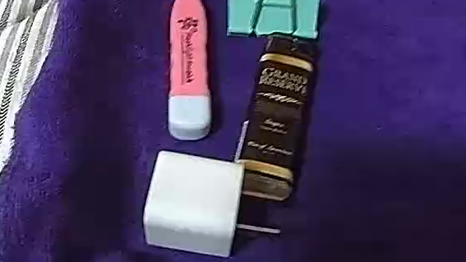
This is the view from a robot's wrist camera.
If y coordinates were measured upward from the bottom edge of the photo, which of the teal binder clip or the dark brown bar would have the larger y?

the teal binder clip

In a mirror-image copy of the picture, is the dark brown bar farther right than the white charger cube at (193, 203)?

no

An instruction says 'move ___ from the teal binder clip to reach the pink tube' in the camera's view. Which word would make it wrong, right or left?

right

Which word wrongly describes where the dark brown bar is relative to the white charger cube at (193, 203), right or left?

left

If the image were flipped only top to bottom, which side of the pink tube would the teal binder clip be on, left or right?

right

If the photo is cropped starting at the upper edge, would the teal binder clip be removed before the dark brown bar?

yes

